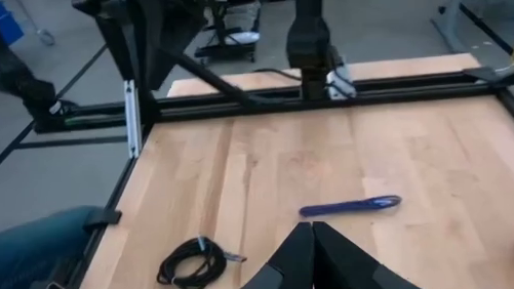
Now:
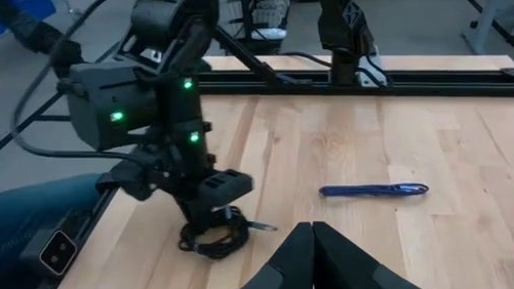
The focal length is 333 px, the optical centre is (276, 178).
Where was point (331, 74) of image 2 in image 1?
[302, 90]
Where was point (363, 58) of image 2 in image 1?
[331, 73]
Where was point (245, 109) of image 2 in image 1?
[222, 133]
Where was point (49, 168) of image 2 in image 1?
[35, 197]
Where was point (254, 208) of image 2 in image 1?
[239, 235]
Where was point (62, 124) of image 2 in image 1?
[41, 151]
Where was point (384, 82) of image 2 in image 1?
[352, 94]
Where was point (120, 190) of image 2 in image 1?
[108, 229]
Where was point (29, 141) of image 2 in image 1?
[10, 172]
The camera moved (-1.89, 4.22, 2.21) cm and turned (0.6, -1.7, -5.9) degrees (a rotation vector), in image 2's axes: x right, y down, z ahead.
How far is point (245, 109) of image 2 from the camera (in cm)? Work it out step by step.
Same point in image 1: (222, 133)
Lens distortion: small
With the camera's turn undone = (222, 133) rotated by (-0.6, 1.7, 5.9) degrees = (237, 132)
Parallax in y = 132 - 109 = 23 px
Pixels from centre = 132 - 178 = -46 px
Depth = (focal length * move down - pixels from centre * move ahead) / parallax = (333 * 4.22 - (-46) * 2.21) / 23 = (1405.26 - (-101.66)) / 23 = 1506.92 / 23 = 65.5 cm
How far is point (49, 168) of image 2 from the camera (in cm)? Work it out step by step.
Same point in image 1: (35, 197)
Lens distortion: small
With the camera's turn undone = (35, 197) rotated by (-0.6, 1.7, 5.9) degrees = (49, 176)
Parallax in y = 176 - 168 = 8 px, too small to triangulate
Depth ≈ 187.6 cm
